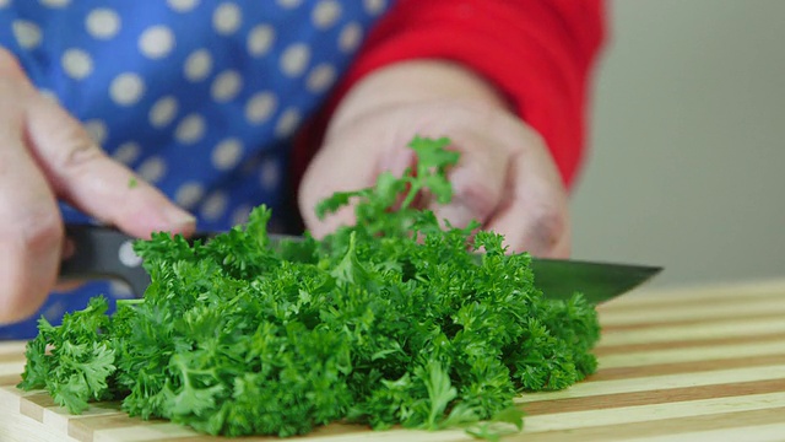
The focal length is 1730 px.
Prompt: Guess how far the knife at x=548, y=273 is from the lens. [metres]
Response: 0.64

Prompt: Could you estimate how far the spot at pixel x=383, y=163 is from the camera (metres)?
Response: 0.71

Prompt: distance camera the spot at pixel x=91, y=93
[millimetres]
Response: 762

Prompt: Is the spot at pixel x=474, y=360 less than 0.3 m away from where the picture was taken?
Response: no

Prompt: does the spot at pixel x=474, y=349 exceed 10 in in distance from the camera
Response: yes

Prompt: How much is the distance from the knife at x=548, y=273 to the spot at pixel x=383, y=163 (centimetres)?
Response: 10

